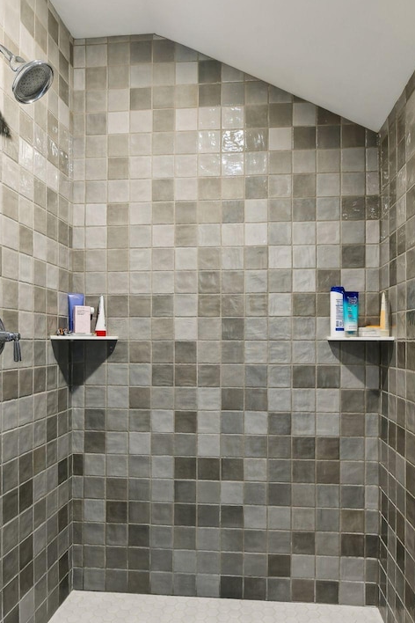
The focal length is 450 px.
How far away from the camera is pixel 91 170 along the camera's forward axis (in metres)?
2.04

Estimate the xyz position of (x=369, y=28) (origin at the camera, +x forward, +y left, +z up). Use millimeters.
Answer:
(1466, -506, 875)

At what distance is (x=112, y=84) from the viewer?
2.05 m

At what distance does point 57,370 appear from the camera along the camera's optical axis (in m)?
1.84

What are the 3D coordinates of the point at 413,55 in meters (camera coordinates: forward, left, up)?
(1.47, -0.65, 0.80)

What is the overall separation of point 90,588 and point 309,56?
233 centimetres

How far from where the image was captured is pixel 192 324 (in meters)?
1.93

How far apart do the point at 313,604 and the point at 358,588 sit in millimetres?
202

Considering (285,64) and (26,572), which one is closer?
(26,572)

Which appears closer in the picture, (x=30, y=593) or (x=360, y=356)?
(x=30, y=593)

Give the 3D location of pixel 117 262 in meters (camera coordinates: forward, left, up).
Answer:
(1.99, 0.39, 0.21)

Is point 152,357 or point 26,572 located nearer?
point 26,572

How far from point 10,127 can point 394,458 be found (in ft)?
5.80

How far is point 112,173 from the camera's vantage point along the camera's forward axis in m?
2.02

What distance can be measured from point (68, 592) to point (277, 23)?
2.38 meters

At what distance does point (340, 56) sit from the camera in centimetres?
163

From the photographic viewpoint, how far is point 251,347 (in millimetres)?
1896

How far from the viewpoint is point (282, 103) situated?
196 centimetres

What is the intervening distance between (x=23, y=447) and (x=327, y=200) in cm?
153

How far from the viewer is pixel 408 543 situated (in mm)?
1429

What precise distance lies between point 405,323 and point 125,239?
46.8 inches
